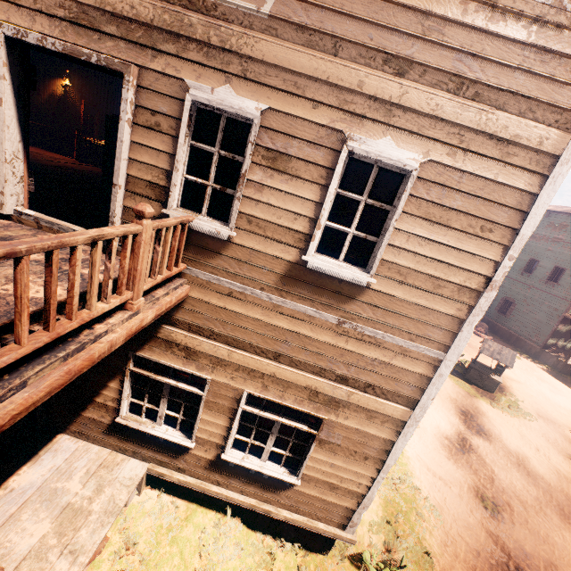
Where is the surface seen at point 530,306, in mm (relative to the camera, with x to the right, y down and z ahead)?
(20279, 1736, 23641)

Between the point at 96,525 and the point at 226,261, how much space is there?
4.54 metres

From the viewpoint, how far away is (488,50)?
9.93 feet

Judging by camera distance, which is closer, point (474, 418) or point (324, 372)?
point (324, 372)

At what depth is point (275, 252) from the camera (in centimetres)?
394

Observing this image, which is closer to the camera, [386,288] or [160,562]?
[386,288]

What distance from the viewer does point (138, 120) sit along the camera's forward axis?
143 inches

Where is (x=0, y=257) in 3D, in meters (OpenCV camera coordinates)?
(-1.53, -0.15, 1.53)

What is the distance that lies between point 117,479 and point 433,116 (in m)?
7.32

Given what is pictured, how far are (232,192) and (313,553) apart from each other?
278 inches

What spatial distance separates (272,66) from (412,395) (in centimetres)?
482

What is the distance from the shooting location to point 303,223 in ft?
12.4

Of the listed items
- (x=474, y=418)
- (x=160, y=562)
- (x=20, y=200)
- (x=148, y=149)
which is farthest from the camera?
(x=474, y=418)

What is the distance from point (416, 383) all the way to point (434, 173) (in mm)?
2942

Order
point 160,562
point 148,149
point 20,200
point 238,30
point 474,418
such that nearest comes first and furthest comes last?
point 238,30
point 148,149
point 20,200
point 160,562
point 474,418

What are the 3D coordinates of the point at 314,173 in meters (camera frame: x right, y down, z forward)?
(0.36, -1.41, 3.59)

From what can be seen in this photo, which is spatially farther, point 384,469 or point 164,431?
point 164,431

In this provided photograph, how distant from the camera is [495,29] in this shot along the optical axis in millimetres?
2967

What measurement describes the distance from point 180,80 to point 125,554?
713cm

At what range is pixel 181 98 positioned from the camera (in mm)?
3504

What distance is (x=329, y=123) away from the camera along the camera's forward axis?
3.40 m

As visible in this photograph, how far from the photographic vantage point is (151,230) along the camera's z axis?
9.42 feet

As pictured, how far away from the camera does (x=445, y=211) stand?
355cm
